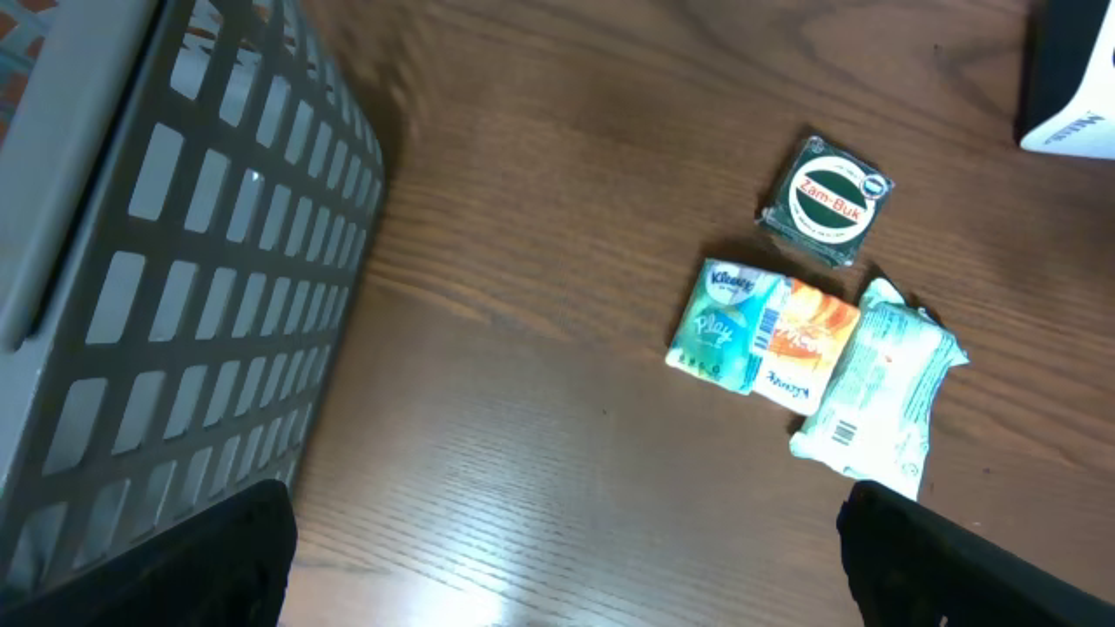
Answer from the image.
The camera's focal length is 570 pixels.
The real-world width of the dark green round-labelled Zam-Buk tin is close to 6.3 centimetres.
A ruler laid along the mint wipes pack near column 737, row 298 would read about 7.4 centimetres.
Of the snack bag near column 864, row 434 and the grey basket, the more remote from the camera is the snack bag.
The breadth of the mint wipes pack near column 737, row 298 is about 5.2 centimetres.
The mint wipes pack near column 737, row 298 has a depth from the camera of 34.2 centimetres.
The mint wipes pack near column 737, row 298 and the snack bag near column 864, row 434 are 11.7 centimetres apart.
